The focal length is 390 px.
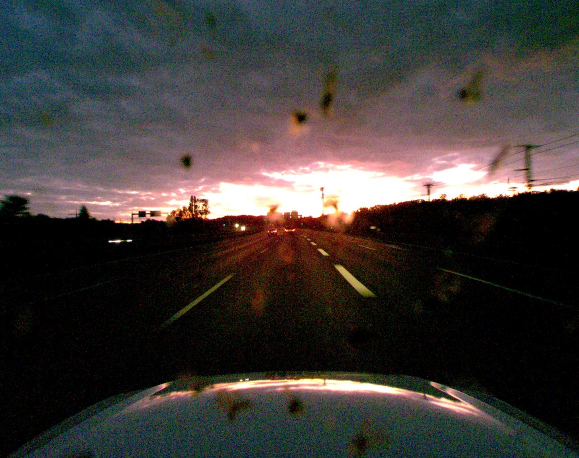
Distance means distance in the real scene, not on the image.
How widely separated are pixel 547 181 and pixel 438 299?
52.5m

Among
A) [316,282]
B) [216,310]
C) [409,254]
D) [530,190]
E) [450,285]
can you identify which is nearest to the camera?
[216,310]

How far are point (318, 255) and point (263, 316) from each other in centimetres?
1404

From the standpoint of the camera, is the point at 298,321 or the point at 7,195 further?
the point at 7,195

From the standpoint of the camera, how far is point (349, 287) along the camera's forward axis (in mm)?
9910

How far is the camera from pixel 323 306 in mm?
7489

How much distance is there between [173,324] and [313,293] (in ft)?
12.3

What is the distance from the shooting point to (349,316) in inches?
263

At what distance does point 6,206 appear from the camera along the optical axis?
52.4m

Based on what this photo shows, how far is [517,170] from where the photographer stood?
5078 centimetres

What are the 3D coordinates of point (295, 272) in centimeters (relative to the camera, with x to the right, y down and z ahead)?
(22, 149, 1348)

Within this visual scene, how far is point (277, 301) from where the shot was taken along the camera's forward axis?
8.16m

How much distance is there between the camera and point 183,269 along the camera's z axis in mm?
15514

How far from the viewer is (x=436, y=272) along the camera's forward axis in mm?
12508

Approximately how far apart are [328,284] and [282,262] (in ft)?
23.1

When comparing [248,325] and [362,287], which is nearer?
[248,325]

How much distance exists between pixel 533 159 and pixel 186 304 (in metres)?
55.3

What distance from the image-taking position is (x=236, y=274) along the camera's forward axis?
13318 millimetres

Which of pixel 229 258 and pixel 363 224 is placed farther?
pixel 363 224

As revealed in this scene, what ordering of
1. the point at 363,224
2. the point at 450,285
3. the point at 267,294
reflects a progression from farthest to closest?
the point at 363,224 > the point at 450,285 > the point at 267,294

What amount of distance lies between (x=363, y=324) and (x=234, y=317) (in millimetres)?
2232

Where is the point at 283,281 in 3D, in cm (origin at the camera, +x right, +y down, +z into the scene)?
(-18, 150, 1110)

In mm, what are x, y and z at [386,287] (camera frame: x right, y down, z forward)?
(2418, 1437, 9648)
